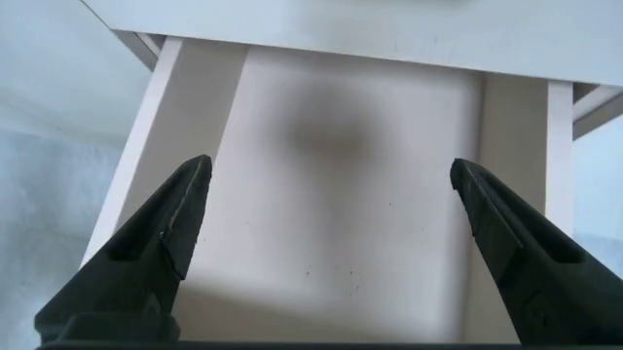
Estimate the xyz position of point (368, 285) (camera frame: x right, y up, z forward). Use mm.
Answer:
(64, -122, 346)

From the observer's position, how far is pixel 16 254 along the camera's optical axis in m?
0.80

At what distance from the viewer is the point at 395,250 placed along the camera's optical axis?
352 mm

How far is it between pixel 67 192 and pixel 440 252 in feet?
2.88

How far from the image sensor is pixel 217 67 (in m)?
0.36

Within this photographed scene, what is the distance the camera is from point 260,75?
1.375 ft

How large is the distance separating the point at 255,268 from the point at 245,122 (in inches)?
7.16

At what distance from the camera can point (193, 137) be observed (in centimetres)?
33.7

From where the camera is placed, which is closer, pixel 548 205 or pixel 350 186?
pixel 548 205

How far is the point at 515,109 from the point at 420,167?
0.11m

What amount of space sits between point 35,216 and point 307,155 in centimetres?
81.9

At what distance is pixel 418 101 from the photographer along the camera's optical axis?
0.38 meters

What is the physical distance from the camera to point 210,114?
0.36 meters

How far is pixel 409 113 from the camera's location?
0.38 meters

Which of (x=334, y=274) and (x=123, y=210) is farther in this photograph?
(x=334, y=274)

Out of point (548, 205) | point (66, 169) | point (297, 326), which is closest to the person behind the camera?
point (548, 205)

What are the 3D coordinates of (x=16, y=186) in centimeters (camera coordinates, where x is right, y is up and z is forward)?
(-76.8, -3.3, 82.6)

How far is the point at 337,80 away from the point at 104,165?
0.68m

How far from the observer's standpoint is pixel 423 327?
331 millimetres

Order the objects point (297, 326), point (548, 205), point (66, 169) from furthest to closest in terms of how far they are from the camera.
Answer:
point (66, 169), point (297, 326), point (548, 205)

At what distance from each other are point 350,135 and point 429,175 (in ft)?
0.34

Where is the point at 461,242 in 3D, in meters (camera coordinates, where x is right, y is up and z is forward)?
(0.166, -0.075, 0.346)
